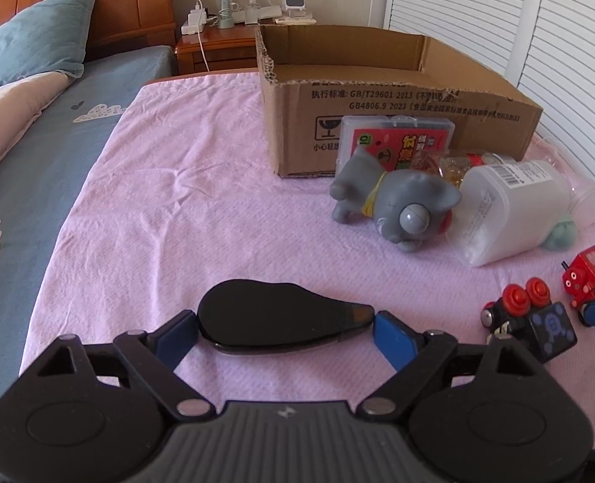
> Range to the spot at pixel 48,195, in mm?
338mm.
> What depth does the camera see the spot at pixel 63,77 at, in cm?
57.7cm.
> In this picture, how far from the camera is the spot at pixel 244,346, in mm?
133mm.
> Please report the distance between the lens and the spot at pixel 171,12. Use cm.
77.3cm.
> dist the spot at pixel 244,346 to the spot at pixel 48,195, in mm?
403mm.
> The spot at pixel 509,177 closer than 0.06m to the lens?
Nope.
